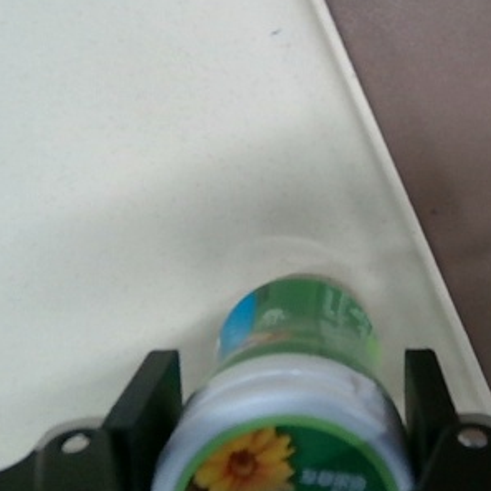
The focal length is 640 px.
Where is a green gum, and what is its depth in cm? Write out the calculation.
Location: (291, 427)
Edges: (184, 413), (397, 413)
Size in the image = 397 - 184 = 213 px
Physical size: about 4.2 cm
Distance = focal length * physical size / size in the image = 640 * 4.2 / 213 = 12.6 cm
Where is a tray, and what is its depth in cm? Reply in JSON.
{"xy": [17, 172], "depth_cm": 21.2}
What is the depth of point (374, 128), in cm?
19.8
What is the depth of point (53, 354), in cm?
21.9
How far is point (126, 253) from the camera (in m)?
0.21
